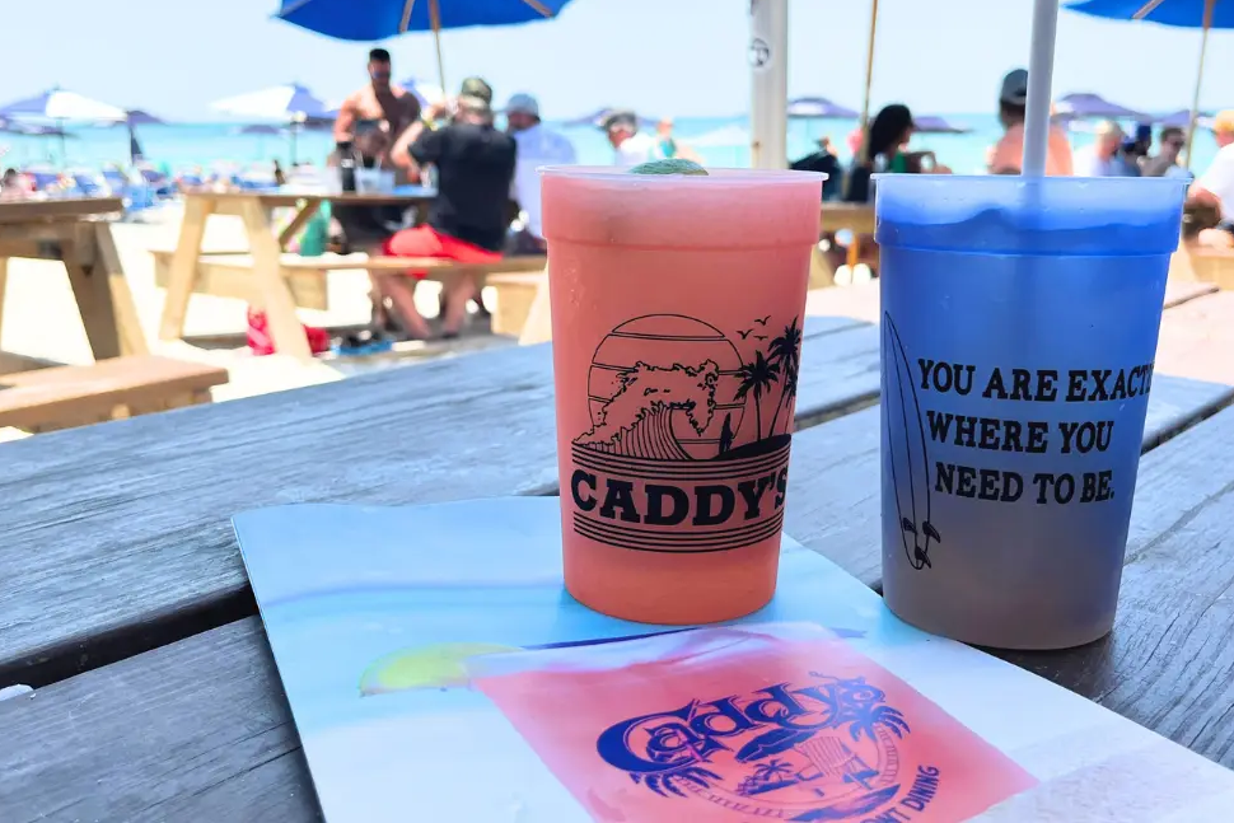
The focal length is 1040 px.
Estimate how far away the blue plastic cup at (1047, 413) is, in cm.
46.7
